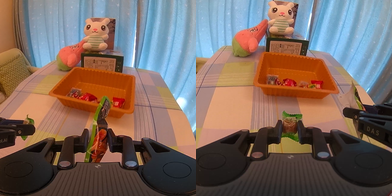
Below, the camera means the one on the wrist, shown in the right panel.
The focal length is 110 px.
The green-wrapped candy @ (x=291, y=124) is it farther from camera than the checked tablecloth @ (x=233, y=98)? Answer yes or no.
No.
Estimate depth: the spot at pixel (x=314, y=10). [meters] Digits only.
0.582
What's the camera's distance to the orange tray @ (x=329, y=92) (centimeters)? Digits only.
35.1
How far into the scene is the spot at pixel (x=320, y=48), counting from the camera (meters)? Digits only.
0.850
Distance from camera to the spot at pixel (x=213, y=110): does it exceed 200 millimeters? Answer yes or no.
Yes.
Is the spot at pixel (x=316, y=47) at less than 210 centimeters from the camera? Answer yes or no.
Yes.
